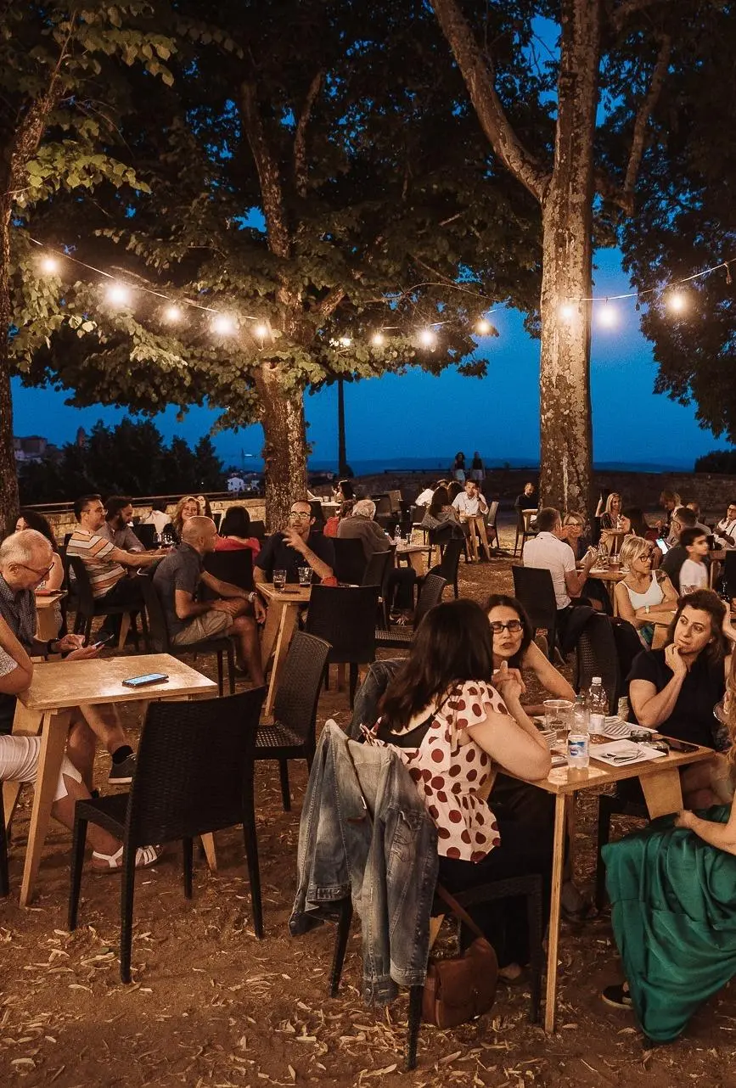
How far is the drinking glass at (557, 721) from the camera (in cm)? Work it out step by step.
Edges: (557, 699), (557, 739)
True size ~ 15.3 cm
Apparent size = 739 - 699 = 40 px
Focal length ~ 990 px
Depth = focal length * true size / apparent size = 990 * 15.3 / 40 = 378.7 cm
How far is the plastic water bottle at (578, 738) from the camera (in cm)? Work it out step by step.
Edges: (579, 697), (578, 770)
True size ~ 23.6 cm
Apparent size = sqrt((579 - 578)**2 + (770 - 697)**2) = 73 px
Depth = focal length * true size / apparent size = 990 * 23.6 / 73 = 320.1 cm
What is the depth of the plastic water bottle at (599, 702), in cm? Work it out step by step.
Edges: (596, 676), (599, 735)
True size ~ 22.2 cm
Apparent size = sqrt((599 - 596)**2 + (735 - 676)**2) = 59 px
Depth = focal length * true size / apparent size = 990 * 22.2 / 59 = 372.5 cm
